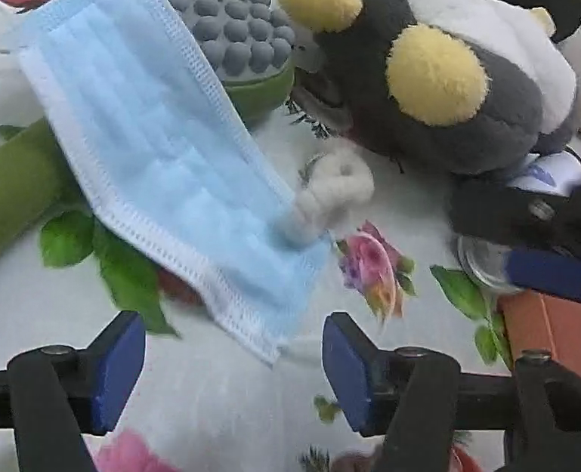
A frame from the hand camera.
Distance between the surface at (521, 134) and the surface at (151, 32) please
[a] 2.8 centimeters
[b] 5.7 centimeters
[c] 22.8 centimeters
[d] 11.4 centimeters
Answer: c
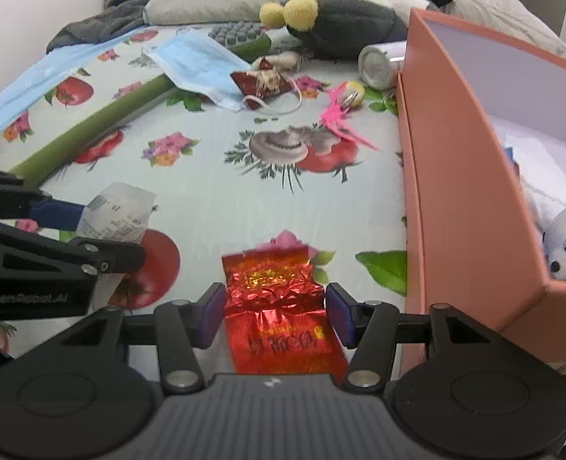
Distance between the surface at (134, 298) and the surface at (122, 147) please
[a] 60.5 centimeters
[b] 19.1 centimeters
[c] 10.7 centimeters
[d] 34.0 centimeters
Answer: b
